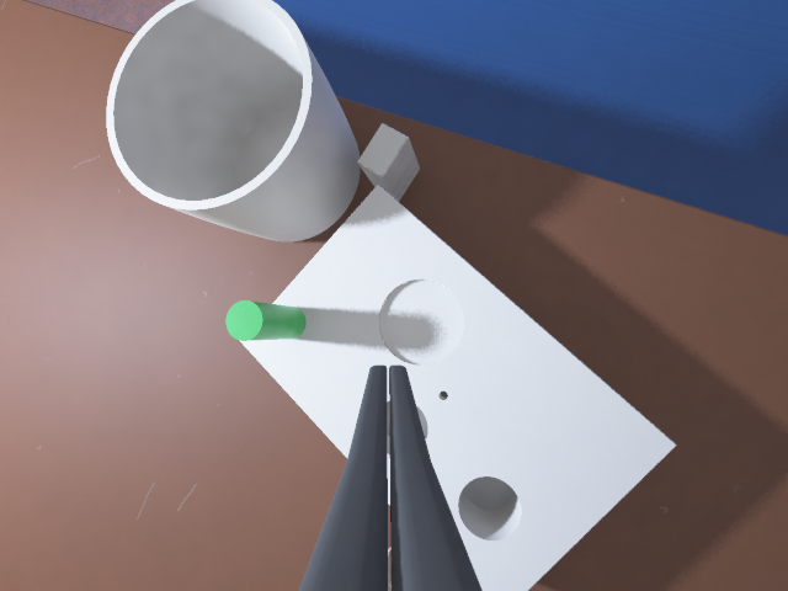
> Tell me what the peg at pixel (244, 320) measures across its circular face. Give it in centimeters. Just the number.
2.0
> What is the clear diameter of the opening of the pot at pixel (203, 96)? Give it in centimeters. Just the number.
11.5
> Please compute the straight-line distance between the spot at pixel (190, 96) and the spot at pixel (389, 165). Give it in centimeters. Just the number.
14.9
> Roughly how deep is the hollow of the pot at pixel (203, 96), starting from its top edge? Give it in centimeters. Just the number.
10.5
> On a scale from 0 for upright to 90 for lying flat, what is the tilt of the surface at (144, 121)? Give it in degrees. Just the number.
2
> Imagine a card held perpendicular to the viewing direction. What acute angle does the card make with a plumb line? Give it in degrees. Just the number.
77
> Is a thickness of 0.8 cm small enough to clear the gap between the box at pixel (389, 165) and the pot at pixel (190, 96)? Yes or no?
Yes.
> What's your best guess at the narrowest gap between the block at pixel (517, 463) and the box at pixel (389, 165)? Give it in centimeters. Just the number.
0.5
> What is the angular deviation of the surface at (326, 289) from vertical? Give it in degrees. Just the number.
90
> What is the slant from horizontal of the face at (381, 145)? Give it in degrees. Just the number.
0
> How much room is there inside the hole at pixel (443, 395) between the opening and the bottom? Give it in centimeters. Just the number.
1.0
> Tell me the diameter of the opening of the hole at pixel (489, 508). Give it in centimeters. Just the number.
3.4
